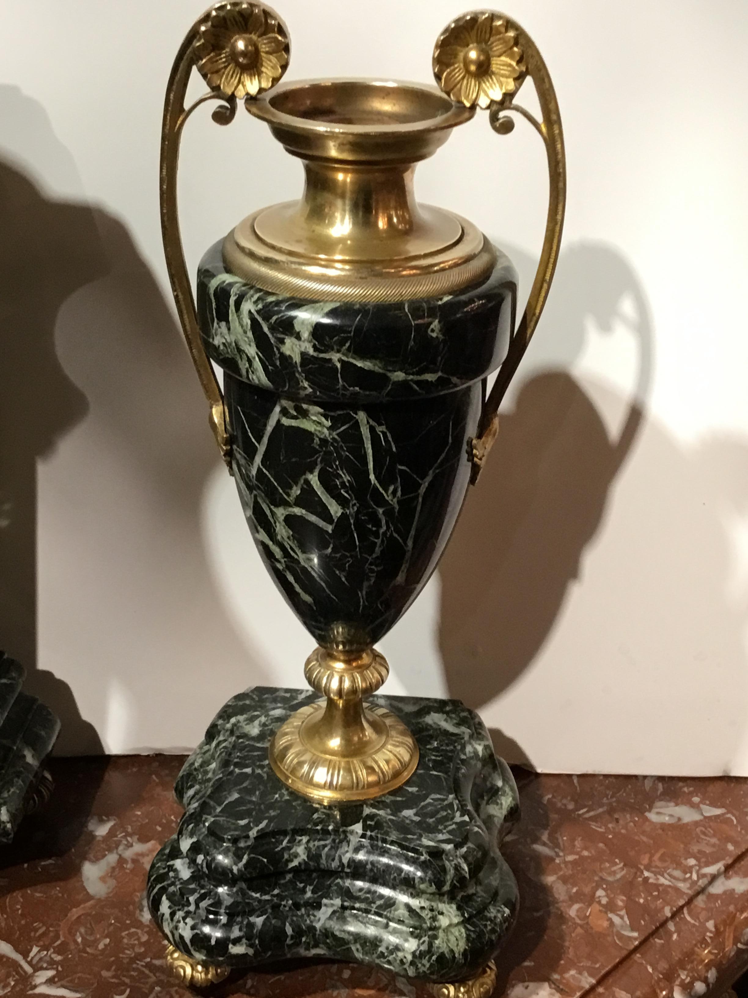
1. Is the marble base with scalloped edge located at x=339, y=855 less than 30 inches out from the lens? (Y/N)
Y
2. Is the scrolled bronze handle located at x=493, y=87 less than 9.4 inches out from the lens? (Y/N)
N
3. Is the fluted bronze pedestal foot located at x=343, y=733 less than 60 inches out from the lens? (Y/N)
Y
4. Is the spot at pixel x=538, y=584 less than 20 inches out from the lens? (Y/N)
N
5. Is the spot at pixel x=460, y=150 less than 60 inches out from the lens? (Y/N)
Y
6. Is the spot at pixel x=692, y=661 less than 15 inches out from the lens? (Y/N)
N
